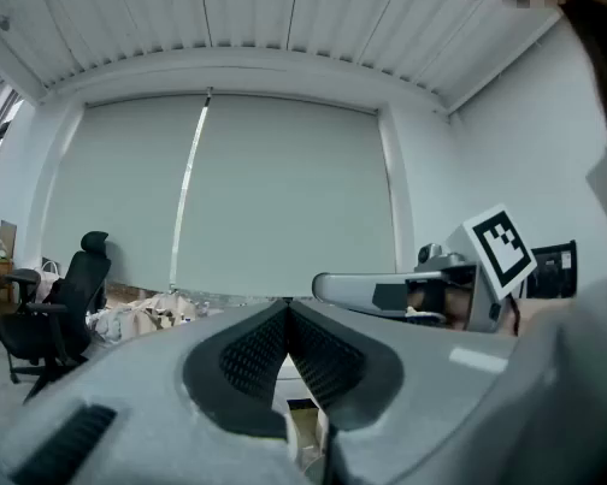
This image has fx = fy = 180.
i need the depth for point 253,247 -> 129 cm
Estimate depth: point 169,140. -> 119 cm
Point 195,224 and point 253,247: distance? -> 47 cm
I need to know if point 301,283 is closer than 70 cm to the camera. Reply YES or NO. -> NO
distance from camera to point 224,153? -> 129 cm
